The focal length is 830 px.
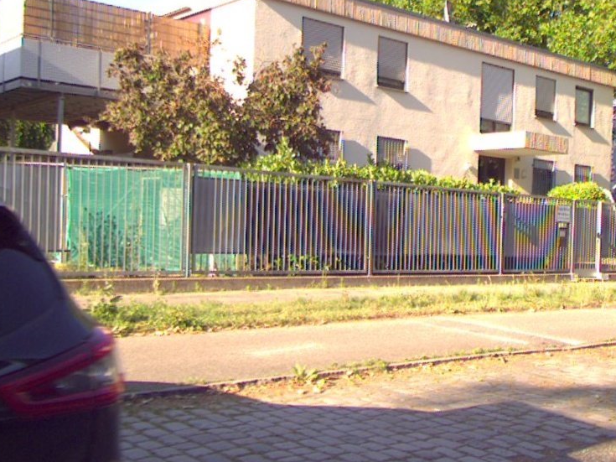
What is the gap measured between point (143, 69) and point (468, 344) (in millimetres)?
10383

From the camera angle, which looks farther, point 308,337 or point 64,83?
point 64,83

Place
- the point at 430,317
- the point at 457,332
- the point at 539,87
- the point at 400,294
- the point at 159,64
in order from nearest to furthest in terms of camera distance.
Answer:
the point at 457,332 → the point at 430,317 → the point at 400,294 → the point at 159,64 → the point at 539,87

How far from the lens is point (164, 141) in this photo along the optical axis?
16.9 meters

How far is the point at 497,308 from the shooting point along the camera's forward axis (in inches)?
512

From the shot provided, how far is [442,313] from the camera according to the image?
39.8 ft

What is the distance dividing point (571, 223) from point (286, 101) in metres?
8.58

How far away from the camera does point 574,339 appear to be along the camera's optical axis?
404 inches

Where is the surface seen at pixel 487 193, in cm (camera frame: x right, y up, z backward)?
(417, 85, -1921)

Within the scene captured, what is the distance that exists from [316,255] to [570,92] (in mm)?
16980

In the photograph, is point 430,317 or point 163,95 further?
point 163,95

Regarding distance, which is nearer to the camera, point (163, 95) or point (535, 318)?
point (535, 318)

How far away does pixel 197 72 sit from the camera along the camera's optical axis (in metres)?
18.5

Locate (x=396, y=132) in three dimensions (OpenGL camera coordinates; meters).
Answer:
(2.55, 2.73, -23.88)

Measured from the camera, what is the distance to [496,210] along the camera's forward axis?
19084 millimetres

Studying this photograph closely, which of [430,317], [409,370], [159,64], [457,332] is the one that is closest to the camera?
[409,370]

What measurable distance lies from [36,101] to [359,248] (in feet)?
35.2

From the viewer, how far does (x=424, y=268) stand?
58.1 feet

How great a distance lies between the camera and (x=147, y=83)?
1761 centimetres

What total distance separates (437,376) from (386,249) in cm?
927

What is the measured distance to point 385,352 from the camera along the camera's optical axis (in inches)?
338

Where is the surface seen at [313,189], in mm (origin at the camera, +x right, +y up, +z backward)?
(109, 771, -15819)

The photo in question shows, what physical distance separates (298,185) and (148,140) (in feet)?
11.5
